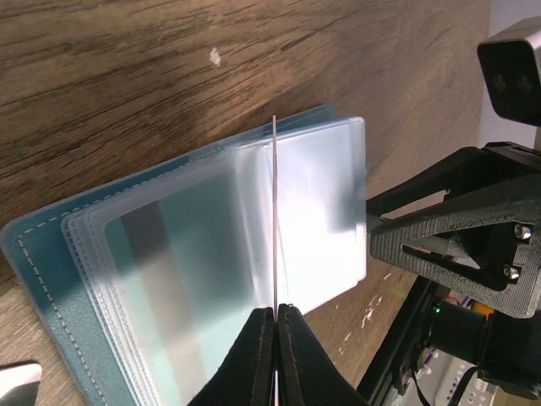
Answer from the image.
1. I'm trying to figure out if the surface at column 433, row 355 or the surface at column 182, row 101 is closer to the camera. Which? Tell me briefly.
The surface at column 182, row 101 is closer to the camera.
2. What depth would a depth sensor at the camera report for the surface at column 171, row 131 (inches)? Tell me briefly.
Depth: 4.6 inches.
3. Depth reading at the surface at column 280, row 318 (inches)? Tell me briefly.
Approximately 3.3 inches.
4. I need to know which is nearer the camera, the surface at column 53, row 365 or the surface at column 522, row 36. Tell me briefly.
The surface at column 53, row 365, I think.
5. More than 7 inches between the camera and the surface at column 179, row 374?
No
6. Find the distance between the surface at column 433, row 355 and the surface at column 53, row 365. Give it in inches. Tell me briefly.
My estimate is 20.4 inches.
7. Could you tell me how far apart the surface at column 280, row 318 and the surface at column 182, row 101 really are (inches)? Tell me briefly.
Around 3.2 inches.
